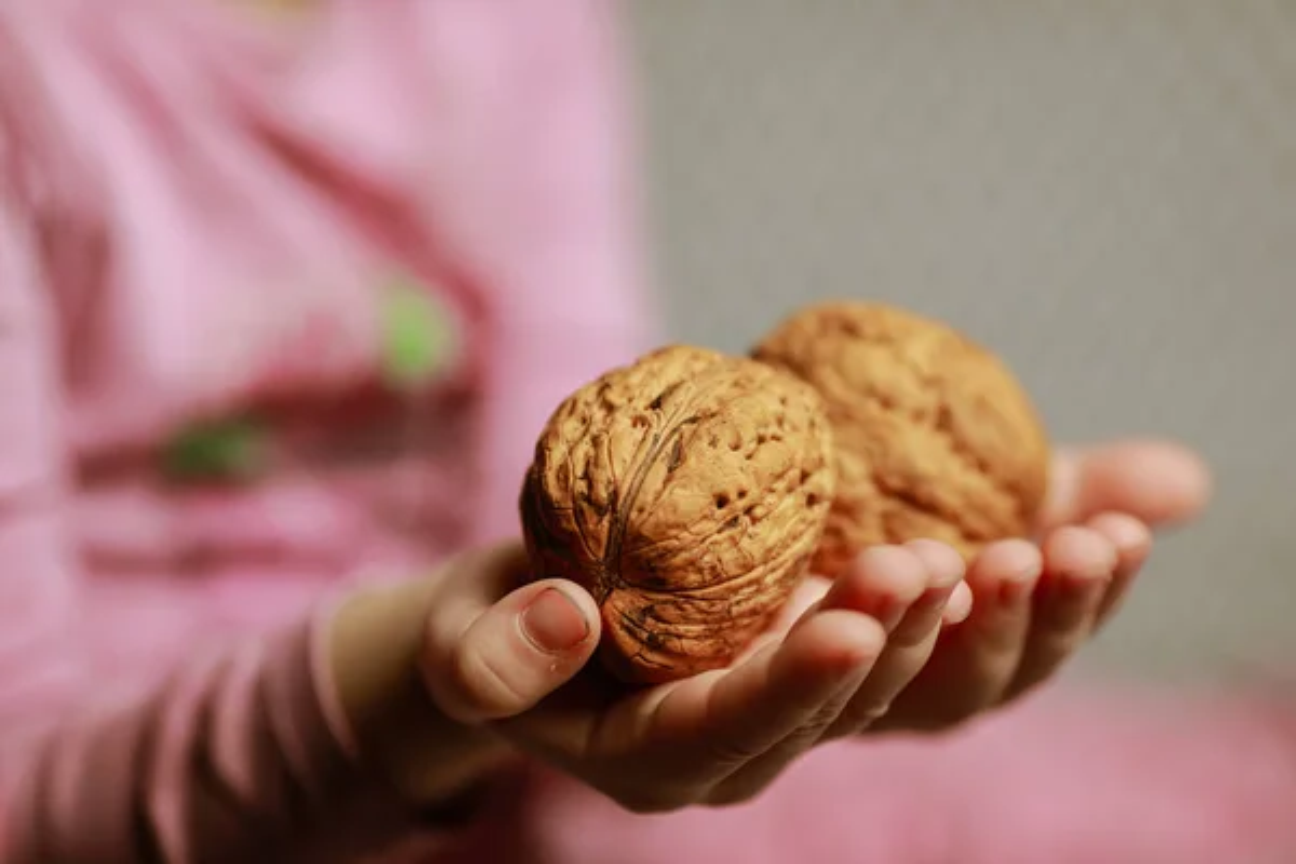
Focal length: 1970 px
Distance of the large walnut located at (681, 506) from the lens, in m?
0.229 meters

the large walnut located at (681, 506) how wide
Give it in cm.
3.4 centimeters

